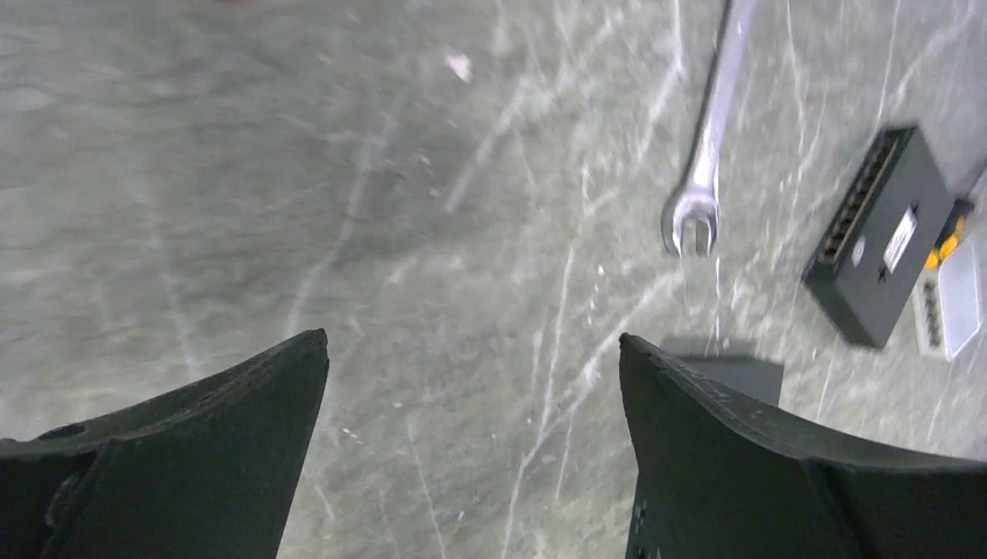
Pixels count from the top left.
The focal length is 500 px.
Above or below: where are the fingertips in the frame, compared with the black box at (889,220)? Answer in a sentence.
The fingertips appear below the black box at (889,220) in the frame.

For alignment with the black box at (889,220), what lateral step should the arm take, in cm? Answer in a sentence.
Lining my fingers up with the black box at (889,220) takes a sideways move of 31.7cm right.

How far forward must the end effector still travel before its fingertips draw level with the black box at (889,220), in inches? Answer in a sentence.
The forward offset of the black box at (889,220) from the gripper's fingertips along the gripper's pointing direction is 8.1in.

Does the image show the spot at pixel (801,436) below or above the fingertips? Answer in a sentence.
In the image, the spot at pixel (801,436) is below the fingertips.

